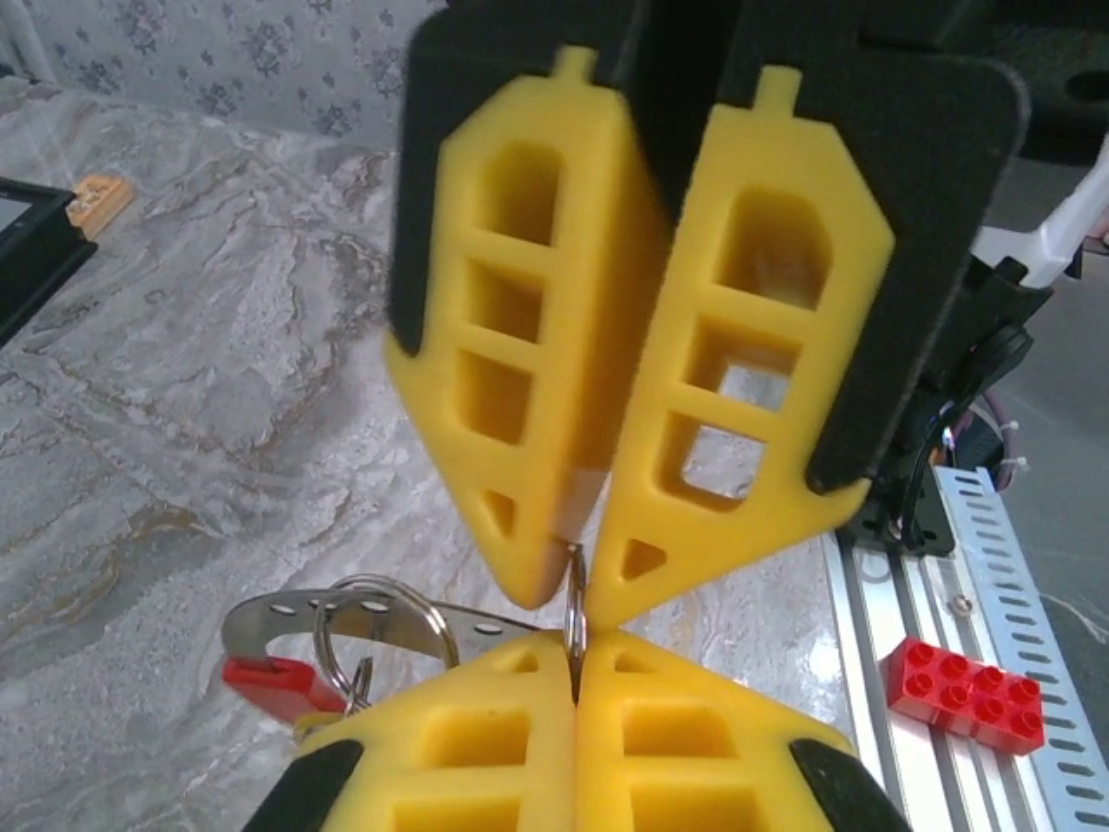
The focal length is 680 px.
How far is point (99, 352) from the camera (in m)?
0.407
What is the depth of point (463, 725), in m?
0.072
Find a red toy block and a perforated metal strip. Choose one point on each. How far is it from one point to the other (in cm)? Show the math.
Red toy block: at (941, 689), depth: about 32.7 cm
Perforated metal strip: at (1071, 772), depth: about 33.1 cm
Difference across the image: about 7.9 cm
Depth difference = 33.1 - 32.7 = 0.4 cm
Straight-line distance = sqrt(difference across the image^2 + depth difference^2) = sqrt(7.9^2 + 0.4^2) = 7.9 cm
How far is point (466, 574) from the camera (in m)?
0.349
